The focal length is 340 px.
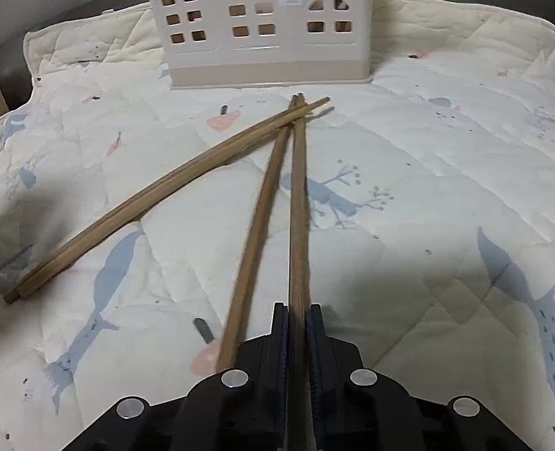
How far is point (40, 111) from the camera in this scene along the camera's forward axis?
326mm

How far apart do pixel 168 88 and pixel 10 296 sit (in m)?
0.240

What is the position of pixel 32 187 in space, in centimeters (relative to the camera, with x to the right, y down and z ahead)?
(-20.5, -3.2, 22.5)

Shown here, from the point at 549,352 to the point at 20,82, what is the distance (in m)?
0.689

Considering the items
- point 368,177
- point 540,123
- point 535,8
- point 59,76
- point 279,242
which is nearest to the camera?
point 279,242

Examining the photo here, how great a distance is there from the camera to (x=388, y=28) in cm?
30.7

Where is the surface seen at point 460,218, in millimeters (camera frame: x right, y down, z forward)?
(93, -4, 153)

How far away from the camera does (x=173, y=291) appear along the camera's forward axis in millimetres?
146

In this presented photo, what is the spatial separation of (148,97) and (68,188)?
0.427 feet

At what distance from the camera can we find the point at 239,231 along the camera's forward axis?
16.5cm

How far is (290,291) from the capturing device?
13.6 cm

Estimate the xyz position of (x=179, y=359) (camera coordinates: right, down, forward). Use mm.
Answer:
(-40, 53, 122)

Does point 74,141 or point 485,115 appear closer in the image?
point 485,115

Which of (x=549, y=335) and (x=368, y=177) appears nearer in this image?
(x=549, y=335)

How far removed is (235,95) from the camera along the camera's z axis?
26.8 centimetres

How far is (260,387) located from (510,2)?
45.9 cm

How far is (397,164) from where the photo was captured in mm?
187

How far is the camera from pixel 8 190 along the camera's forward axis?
0.230 metres

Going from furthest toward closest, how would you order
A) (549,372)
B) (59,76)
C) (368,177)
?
(59,76), (368,177), (549,372)

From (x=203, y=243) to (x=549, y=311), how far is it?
0.557 ft

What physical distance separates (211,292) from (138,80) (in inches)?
11.88

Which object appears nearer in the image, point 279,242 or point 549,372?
point 549,372

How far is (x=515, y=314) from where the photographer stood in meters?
0.113
